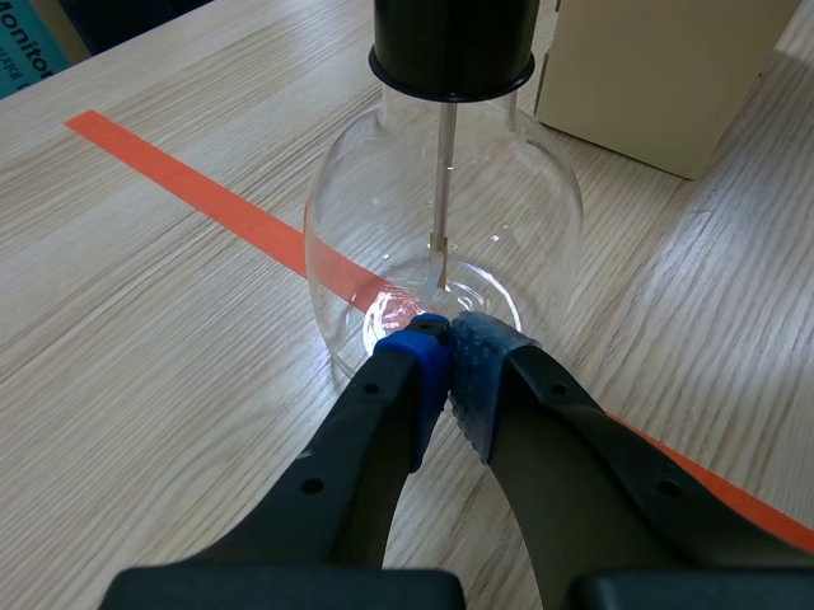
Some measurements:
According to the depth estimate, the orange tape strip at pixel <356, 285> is 5.6 inches from the camera.
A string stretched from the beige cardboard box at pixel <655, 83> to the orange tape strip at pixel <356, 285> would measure 7.8 inches.
